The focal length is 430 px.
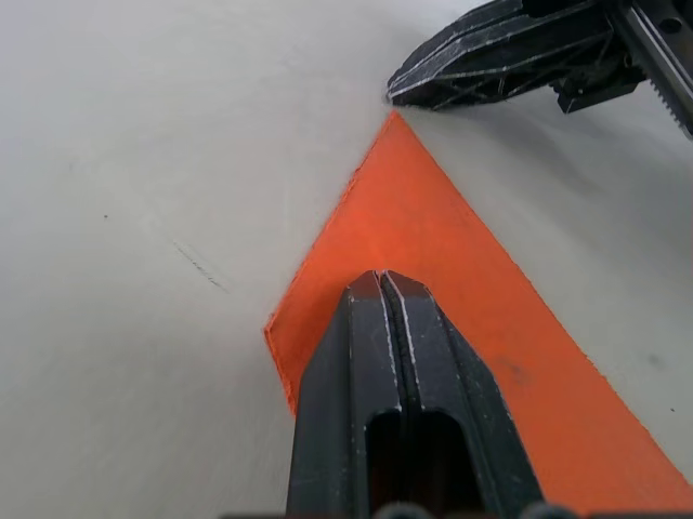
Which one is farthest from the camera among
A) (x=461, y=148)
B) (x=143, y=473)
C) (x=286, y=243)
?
(x=461, y=148)

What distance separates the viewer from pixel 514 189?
5.50 inches

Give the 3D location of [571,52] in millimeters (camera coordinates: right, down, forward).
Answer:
(70, -65, 132)

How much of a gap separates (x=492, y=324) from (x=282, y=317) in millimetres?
53

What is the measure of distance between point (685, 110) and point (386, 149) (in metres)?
0.085

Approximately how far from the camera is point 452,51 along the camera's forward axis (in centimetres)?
13.5

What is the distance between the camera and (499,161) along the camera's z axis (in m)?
0.146

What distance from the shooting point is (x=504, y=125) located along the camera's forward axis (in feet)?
0.522

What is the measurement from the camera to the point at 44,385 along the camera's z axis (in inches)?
3.11

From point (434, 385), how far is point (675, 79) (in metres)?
0.120

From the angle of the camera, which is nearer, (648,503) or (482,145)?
(648,503)

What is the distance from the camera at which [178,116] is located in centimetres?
11.9

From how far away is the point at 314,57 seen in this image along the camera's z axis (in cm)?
15.0

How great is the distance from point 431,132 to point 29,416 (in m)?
0.131

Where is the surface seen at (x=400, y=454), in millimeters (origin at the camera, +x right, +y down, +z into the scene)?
(8, 28, 61)

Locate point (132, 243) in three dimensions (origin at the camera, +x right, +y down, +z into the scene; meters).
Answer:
(-0.049, -0.004, 0.097)

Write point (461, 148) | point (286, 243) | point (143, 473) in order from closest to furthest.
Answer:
point (143, 473)
point (286, 243)
point (461, 148)

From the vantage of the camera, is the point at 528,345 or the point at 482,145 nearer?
the point at 528,345

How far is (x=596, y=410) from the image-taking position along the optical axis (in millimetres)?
103

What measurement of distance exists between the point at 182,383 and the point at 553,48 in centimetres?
14.0

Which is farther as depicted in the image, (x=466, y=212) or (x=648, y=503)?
(x=466, y=212)

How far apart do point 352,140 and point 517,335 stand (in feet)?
0.246

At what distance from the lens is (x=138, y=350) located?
0.085 m
